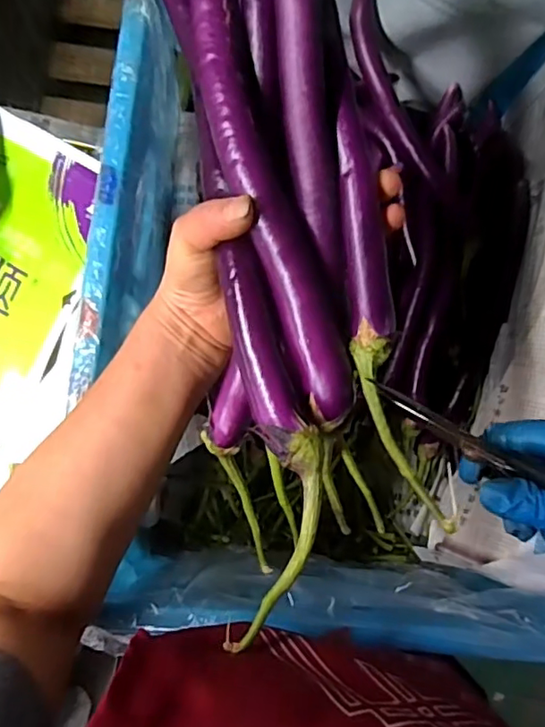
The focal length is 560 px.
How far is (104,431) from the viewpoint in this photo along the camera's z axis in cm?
32.4

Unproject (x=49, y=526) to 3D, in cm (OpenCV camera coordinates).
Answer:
(-12.0, 9.1, 30.1)

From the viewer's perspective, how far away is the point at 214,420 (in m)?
0.332

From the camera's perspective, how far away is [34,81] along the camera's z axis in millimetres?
1203

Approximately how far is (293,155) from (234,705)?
26.3cm

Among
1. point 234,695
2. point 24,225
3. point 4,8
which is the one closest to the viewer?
point 234,695

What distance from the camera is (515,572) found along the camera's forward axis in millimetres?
408

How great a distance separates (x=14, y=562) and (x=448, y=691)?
0.793 ft

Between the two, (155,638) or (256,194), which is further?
(256,194)

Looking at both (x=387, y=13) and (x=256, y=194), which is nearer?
(x=256, y=194)

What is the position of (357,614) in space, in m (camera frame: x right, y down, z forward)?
(0.059, 0.175, 0.362)

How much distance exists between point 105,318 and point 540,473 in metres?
0.298

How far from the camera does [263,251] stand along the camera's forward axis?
303mm

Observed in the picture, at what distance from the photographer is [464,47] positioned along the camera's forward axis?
0.625 metres

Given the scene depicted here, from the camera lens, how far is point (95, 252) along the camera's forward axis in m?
0.406

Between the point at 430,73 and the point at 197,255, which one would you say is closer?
the point at 197,255

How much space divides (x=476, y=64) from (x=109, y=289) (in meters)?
0.503

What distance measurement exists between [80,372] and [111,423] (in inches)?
3.10

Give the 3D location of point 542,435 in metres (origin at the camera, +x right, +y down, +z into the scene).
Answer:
(0.139, 0.039, 0.275)

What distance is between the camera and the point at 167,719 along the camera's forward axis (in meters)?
0.200

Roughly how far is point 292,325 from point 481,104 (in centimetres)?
56.3

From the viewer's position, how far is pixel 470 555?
1.519ft

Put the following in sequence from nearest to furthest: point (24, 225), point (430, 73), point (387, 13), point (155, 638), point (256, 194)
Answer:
point (155, 638) → point (256, 194) → point (24, 225) → point (387, 13) → point (430, 73)
